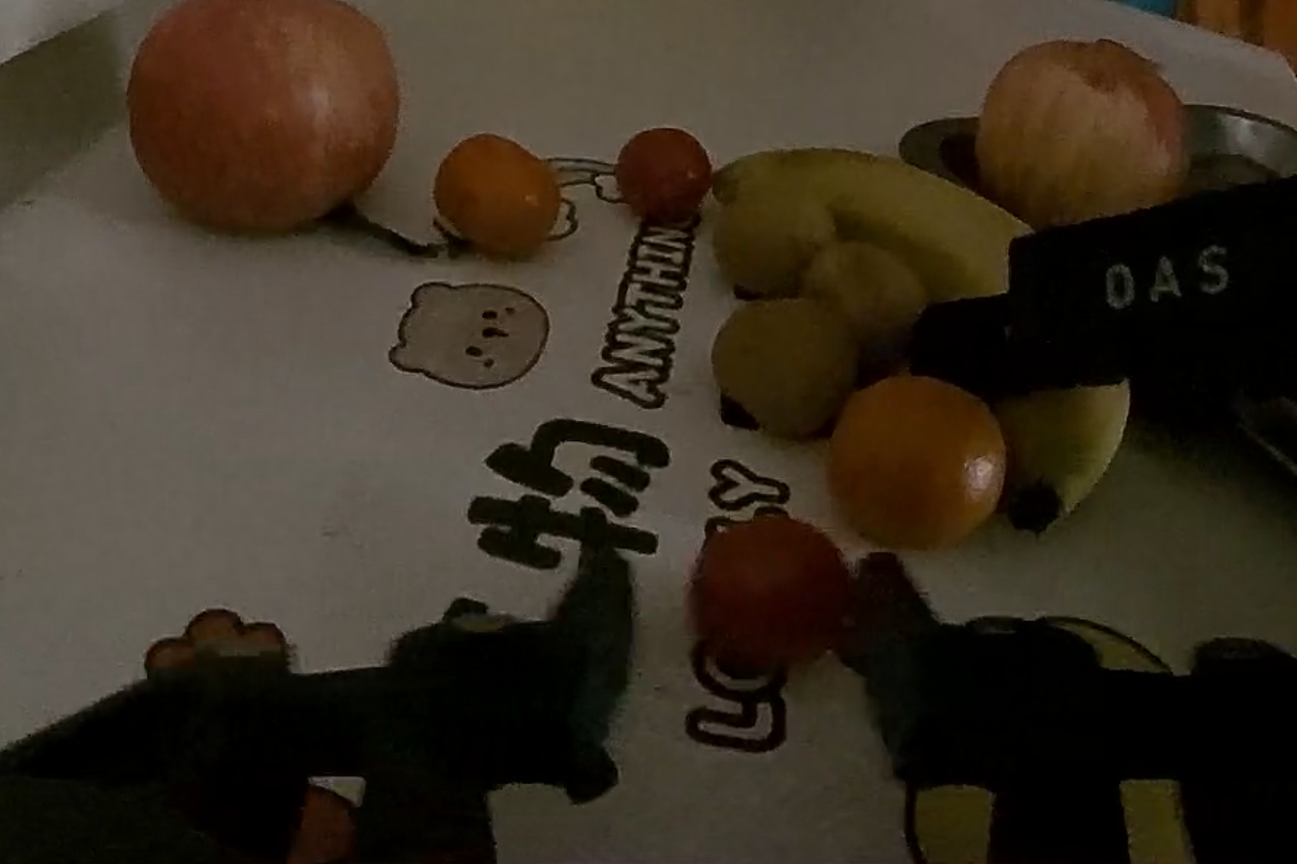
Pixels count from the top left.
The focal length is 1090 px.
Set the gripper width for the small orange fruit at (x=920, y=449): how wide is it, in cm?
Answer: 3.2 centimeters
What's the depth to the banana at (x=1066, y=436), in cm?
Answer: 19.7 centimeters
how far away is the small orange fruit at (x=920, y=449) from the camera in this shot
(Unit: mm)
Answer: 187 millimeters
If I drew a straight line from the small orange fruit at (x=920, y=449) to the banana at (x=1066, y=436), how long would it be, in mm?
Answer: 31 millimeters
